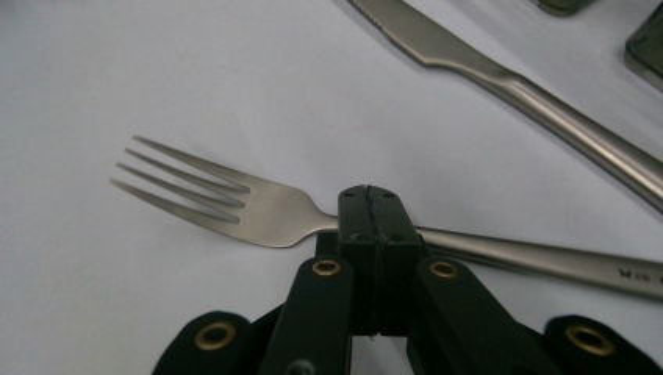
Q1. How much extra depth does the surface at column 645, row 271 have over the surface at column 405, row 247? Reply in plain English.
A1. It's 1.0 inches farther away.

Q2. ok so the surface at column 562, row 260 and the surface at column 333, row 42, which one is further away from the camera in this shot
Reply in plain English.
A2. Farther: the surface at column 333, row 42

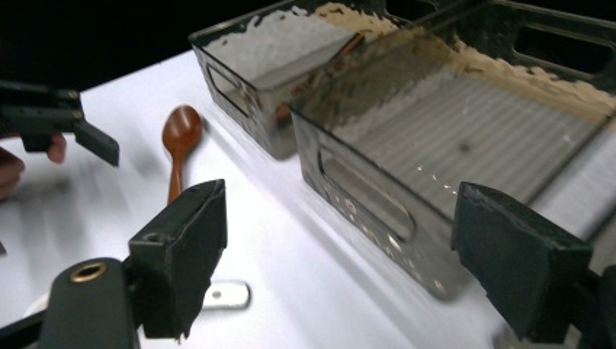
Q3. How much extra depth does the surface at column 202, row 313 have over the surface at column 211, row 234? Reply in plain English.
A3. It's 5.0 inches farther away.

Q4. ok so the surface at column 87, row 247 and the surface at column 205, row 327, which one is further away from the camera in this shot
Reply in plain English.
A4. Farther: the surface at column 87, row 247

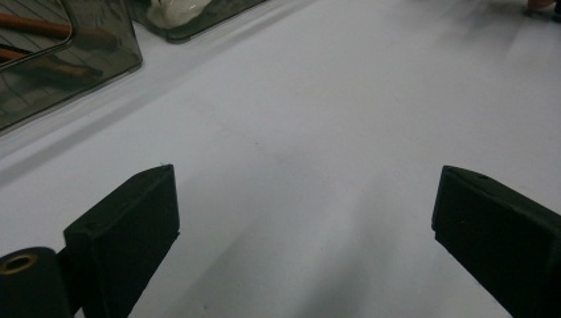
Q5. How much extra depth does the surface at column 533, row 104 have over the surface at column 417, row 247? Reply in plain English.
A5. It's 3.0 inches farther away.

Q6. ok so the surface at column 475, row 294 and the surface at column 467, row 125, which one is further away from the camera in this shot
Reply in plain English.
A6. Farther: the surface at column 467, row 125

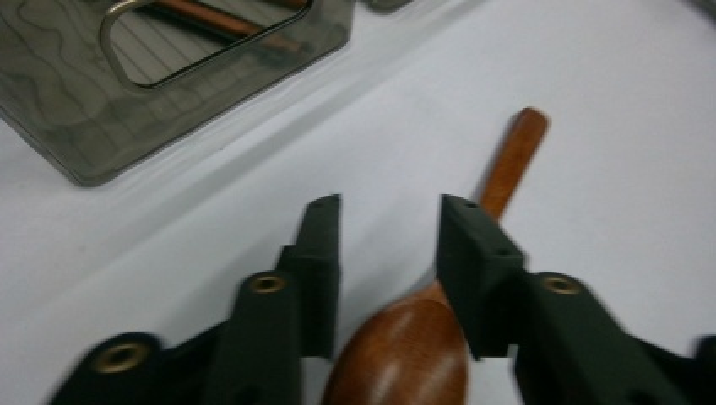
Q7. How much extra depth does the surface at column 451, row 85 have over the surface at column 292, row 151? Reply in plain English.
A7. It's 1.2 inches farther away.

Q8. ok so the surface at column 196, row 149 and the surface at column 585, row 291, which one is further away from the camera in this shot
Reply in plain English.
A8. Farther: the surface at column 196, row 149

